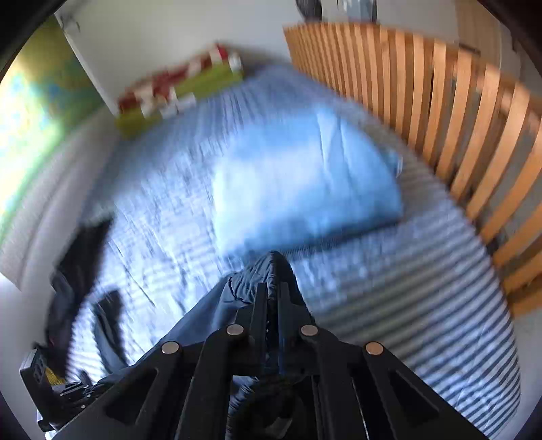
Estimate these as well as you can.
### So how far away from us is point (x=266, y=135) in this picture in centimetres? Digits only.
36.4

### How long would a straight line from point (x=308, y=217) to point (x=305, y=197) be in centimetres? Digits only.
2.8

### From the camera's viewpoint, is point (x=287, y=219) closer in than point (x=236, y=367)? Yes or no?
No.

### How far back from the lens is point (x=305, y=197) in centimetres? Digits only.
27.5

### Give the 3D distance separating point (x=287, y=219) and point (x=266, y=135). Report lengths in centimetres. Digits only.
19.4

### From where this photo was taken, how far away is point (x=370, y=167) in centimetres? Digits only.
26.4

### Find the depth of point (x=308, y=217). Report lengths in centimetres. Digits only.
27.3

